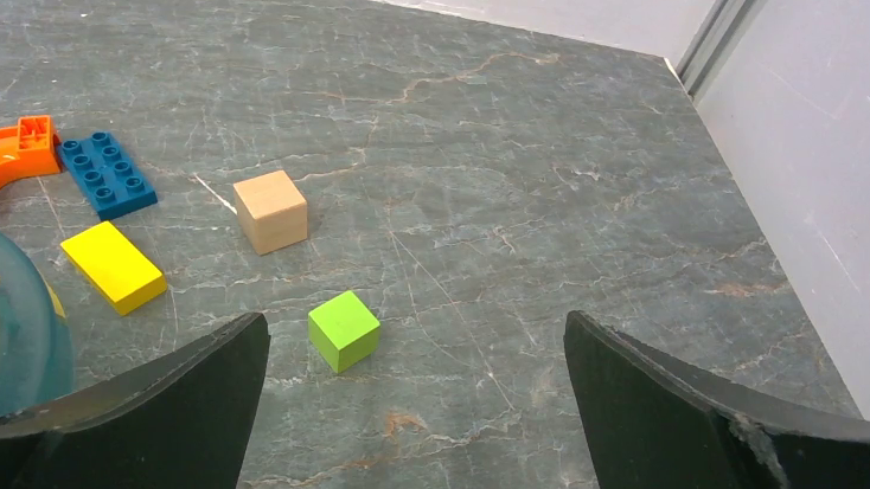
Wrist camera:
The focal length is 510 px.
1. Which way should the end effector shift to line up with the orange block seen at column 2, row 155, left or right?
left
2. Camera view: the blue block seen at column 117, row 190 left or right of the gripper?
left
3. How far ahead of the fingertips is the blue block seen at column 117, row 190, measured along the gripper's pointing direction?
0.132 metres
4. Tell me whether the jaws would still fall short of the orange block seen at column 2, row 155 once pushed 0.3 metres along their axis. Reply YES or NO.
NO
